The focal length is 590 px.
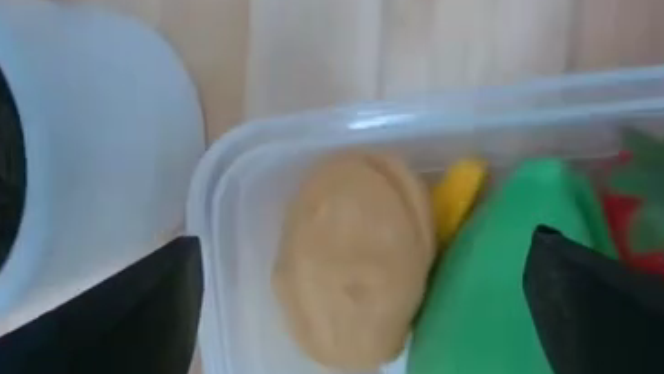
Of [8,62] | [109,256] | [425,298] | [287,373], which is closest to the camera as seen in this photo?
[8,62]

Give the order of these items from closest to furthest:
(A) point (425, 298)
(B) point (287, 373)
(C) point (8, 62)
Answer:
(C) point (8, 62)
(A) point (425, 298)
(B) point (287, 373)

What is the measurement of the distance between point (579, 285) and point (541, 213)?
0.046 metres

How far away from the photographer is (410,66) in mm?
176

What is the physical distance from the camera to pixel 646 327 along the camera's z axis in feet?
0.247

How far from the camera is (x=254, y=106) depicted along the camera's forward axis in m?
0.193

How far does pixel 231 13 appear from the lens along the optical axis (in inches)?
7.49

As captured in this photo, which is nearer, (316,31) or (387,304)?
(387,304)

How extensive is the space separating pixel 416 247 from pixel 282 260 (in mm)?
36

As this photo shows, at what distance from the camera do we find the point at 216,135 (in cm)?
19.9

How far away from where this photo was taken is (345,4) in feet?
0.587

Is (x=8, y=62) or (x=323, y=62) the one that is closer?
(x=8, y=62)

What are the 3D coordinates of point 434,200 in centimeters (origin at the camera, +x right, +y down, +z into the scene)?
(2.6, 0.3, 15.5)

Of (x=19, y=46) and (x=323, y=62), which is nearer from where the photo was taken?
(x=19, y=46)

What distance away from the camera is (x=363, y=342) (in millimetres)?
153

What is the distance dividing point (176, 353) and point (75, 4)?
134 millimetres

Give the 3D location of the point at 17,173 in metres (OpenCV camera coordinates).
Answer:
(-0.076, -0.003, 0.137)

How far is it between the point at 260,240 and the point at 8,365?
0.334 ft

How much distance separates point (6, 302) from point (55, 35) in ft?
0.224

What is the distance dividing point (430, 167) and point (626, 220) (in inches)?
2.24

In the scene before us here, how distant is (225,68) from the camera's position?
0.636 ft

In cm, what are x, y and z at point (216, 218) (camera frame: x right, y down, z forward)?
(-2.9, 0.8, 14.7)

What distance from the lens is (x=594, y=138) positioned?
0.164m
